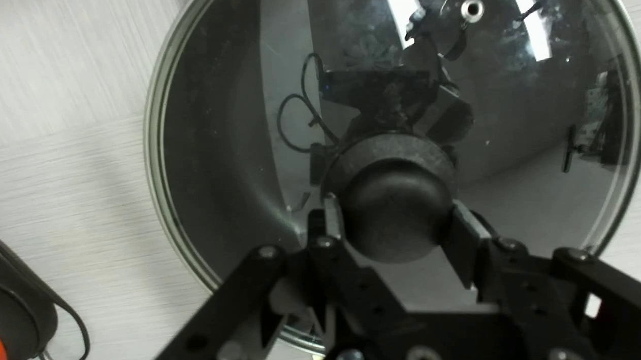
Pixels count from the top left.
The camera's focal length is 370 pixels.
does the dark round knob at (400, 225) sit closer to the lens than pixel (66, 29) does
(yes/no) Yes
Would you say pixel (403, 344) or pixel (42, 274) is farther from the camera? Pixel (42, 274)
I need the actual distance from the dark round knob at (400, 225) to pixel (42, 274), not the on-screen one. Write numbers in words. Thirty-nine centimetres
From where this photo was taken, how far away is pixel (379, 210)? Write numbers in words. Fifteen centimetres
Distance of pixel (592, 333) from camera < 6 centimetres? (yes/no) No
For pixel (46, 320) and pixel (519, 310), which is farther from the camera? Pixel (46, 320)
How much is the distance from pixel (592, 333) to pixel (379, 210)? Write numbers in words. Eight centimetres
